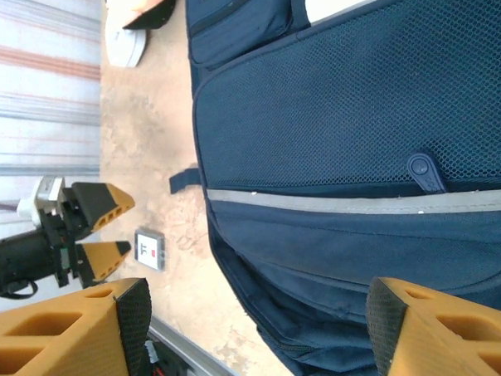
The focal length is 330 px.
Prompt: Is the backpack at (358, 134) more or less of a hazard to an arm working on the left side of the view than to one on the right?
Response: less

Prompt: If a portrait-mode effect kept the foreground crisp and blurred the background, which of the zipper at (238, 2) or the strap at (188, 177) would end up sharper?
Response: the zipper

Prompt: Suppose we store range-from-camera for the strap at (188, 177) and the zipper at (238, 2). Which gets the maximum of the two ranges, the strap at (188, 177) or the zipper at (238, 2)?
Response: the strap

Prompt: Which edge of the photo, right or left, is the backpack at (358, 134) farther from?
Response: left

